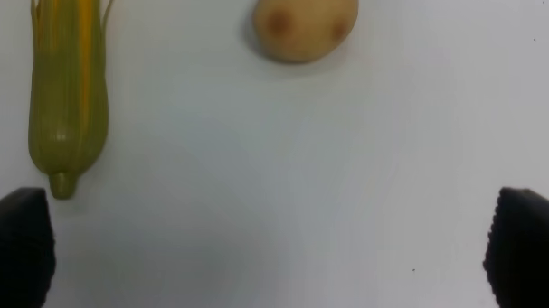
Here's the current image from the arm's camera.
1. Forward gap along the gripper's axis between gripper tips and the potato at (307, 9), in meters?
0.245
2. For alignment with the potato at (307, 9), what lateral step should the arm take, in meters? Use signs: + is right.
0.027
